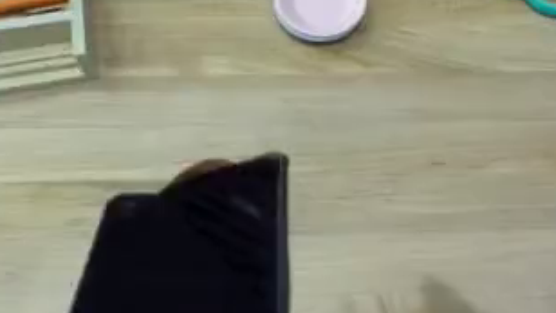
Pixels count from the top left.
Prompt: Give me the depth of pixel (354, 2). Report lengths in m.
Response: 0.566 meters

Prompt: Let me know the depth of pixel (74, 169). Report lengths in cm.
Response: 52.5 centimeters

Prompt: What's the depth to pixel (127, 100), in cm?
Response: 54.8 centimeters

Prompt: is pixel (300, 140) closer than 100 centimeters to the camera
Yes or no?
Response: yes

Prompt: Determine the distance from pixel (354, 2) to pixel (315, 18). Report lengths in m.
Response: 0.037 meters

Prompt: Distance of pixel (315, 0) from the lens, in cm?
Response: 57.6 centimeters

